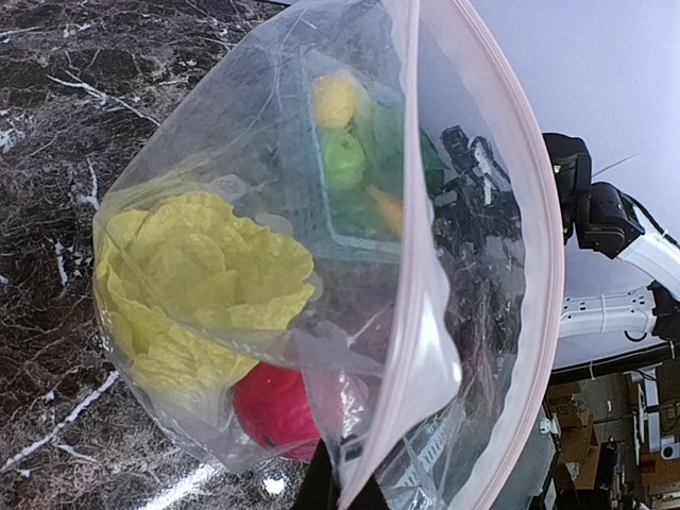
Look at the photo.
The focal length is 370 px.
Along the viewing direction, how far away is the spot at (568, 203)? Reply in plain English.
=> The camera's distance to the spot at (568, 203) comes out to 33.8 centimetres.
Tell me how far into the scene the spot at (631, 329) sits, measured from the camera. Reply in plain English.
=> Measured from the camera, the spot at (631, 329) is 42.5 centimetres away.
What distance separates the spot at (290, 438) from the camera? Reply in plain English.
=> The z-distance from the camera to the spot at (290, 438) is 14.4 centimetres.
How far away from the viewer does the spot at (576, 464) sit? Reply in plain English.
=> Seen from the camera, the spot at (576, 464) lies at a depth of 231.5 centimetres.
Any idea how far the spot at (568, 203) is from the spot at (92, 107)? Reply in plain English.
=> Straight-line distance, the spot at (568, 203) to the spot at (92, 107): 52.7 centimetres.
